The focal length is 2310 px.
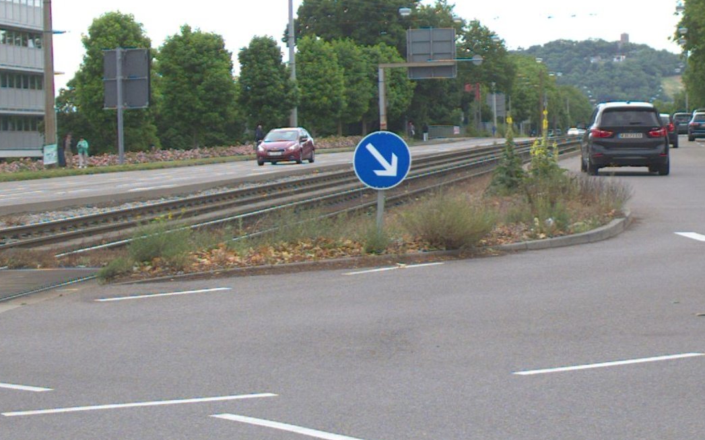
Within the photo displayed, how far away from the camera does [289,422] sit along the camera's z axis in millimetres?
11308

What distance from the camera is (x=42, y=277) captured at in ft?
72.0

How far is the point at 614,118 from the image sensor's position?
49505 mm

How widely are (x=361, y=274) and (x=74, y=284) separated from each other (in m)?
2.59

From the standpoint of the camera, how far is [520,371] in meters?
13.4

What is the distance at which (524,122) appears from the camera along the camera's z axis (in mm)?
41811

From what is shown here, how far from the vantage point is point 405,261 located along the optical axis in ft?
73.9

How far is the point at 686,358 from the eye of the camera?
13950 mm

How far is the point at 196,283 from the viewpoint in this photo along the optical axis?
67.3 ft

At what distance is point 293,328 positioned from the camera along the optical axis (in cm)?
1636

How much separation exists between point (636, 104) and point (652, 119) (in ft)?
1.79

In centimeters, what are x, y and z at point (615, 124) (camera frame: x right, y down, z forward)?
(565, -203, 4951)

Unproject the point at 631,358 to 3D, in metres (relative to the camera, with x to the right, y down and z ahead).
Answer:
(1.69, 0.83, 14.04)

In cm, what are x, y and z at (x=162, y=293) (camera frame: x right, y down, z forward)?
(-161, 62, 1965)
